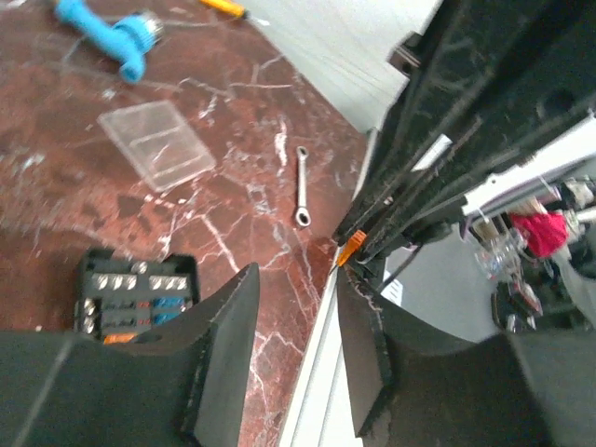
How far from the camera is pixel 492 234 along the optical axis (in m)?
0.79

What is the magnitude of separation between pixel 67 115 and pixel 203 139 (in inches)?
5.31

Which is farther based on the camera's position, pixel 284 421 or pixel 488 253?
pixel 488 253

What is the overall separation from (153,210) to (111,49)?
7.02 inches

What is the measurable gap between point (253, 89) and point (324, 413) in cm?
42.3

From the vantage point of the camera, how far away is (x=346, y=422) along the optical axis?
36.0 centimetres

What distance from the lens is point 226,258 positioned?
1.185ft

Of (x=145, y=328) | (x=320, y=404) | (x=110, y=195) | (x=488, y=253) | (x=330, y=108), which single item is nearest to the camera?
(x=145, y=328)

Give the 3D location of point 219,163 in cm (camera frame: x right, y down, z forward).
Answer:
(-9.0, -6.9, 41.3)

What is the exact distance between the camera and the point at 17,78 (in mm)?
306

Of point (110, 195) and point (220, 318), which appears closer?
point (220, 318)

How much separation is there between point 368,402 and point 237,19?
2.081 ft

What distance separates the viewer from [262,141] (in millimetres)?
482

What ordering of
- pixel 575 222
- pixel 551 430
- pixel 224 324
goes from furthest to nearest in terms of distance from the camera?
pixel 575 222 > pixel 224 324 > pixel 551 430

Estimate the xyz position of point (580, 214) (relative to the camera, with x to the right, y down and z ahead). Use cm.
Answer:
(93.0, -3.3, 119.0)

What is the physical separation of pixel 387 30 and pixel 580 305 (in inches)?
68.24

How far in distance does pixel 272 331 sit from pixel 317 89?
17.95 inches

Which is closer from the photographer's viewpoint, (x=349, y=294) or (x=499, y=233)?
(x=349, y=294)

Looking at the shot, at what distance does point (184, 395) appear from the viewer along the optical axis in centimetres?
6.4

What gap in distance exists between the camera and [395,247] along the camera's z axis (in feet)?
1.65

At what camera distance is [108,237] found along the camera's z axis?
0.969ft

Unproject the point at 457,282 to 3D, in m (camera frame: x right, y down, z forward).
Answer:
(0.287, 0.105, 0.657)

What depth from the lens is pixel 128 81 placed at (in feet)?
1.25
